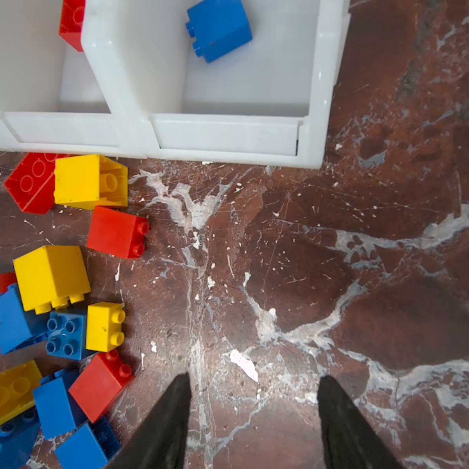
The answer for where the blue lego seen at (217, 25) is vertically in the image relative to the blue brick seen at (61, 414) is up.
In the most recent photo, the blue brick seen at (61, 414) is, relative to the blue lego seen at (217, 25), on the left.
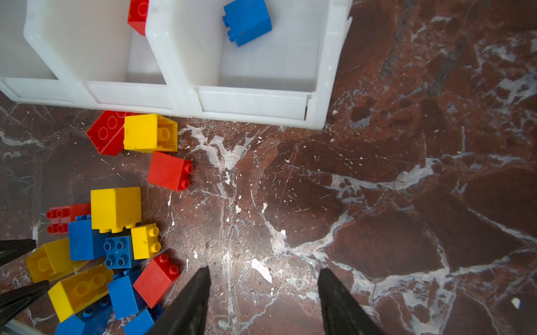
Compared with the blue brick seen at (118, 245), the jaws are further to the right in the image.
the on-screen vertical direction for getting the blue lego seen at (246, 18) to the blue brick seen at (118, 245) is down
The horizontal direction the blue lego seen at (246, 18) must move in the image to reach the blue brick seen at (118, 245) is left.
